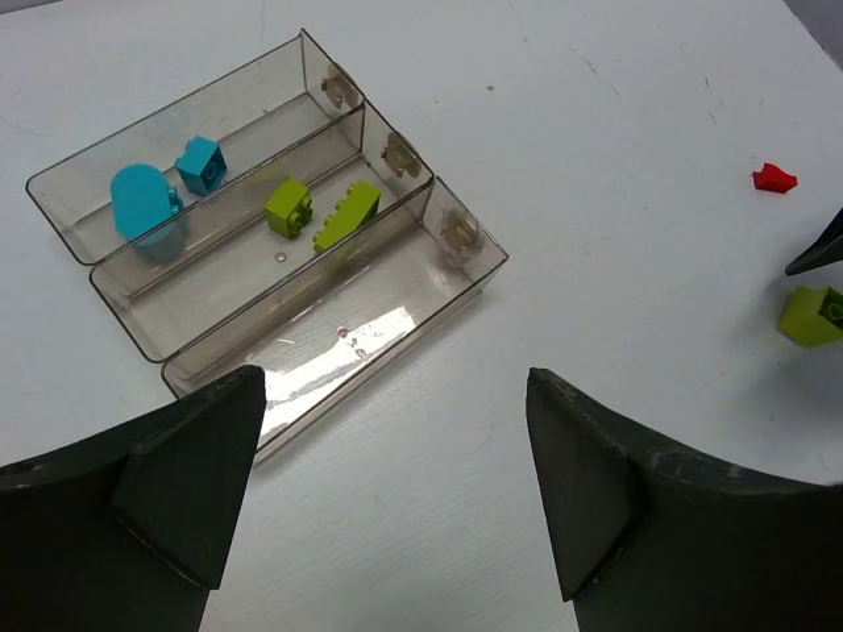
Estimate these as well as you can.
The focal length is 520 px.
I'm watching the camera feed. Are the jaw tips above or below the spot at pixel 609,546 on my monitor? above
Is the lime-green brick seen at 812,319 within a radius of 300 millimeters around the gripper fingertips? no
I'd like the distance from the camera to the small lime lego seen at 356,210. about 388 millimeters
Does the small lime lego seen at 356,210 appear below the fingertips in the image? no
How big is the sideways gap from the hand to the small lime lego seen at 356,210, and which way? 38 millimeters left
